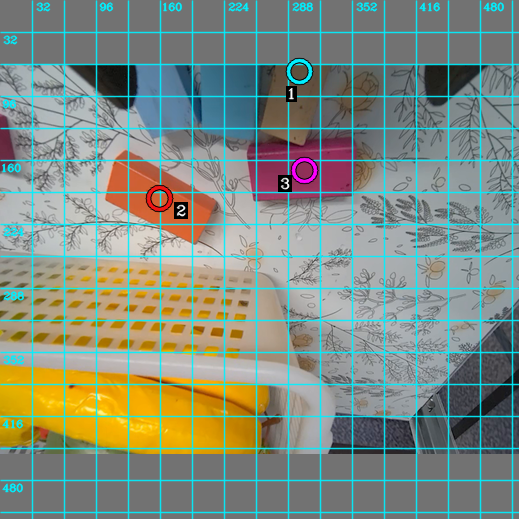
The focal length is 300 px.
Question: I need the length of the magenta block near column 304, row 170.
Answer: 0.060 m.

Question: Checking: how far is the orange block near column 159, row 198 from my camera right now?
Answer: 0.179 m.

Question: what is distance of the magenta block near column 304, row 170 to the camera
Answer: 0.167 m.

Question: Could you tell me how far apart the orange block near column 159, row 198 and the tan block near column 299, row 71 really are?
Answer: 0.103 m.

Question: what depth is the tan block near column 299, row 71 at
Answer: 0.138 m.

